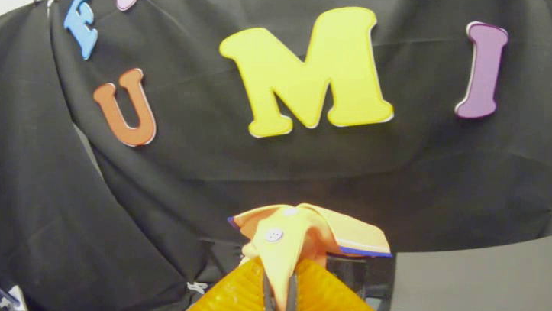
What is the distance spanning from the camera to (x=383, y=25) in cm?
41.8

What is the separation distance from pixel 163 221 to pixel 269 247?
3.677 feet

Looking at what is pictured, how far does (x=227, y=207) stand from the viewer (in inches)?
34.15

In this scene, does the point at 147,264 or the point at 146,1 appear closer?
the point at 146,1

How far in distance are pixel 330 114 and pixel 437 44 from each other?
1.079 feet

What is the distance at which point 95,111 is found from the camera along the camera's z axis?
77.7 centimetres

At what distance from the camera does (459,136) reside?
509 mm

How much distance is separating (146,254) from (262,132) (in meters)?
0.98

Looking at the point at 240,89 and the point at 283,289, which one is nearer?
the point at 283,289

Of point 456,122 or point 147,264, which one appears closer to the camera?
point 456,122

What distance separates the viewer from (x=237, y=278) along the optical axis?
0.358 ft

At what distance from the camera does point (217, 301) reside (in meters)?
0.09

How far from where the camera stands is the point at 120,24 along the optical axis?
0.55 m

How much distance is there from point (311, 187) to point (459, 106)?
491mm

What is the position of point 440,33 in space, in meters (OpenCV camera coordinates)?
(0.362, -0.313, 0.385)

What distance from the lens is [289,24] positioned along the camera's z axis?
1.540ft

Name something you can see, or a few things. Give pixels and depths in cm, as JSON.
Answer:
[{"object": "garment", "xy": [297, 236], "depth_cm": 13.8}]

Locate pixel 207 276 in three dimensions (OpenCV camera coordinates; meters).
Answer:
(-0.405, 0.804, 1.231)
